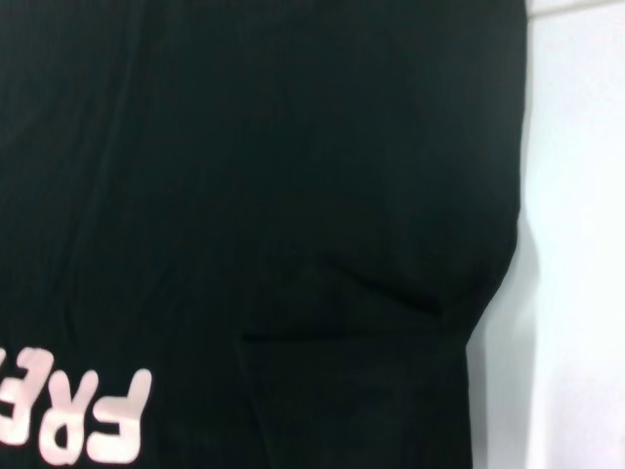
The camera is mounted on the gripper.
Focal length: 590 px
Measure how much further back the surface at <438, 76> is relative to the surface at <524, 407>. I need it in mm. 79
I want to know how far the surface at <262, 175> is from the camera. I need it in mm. 333
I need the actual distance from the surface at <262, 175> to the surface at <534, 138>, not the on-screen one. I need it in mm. 144
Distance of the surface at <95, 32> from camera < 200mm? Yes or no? No
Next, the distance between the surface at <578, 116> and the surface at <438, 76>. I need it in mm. 74
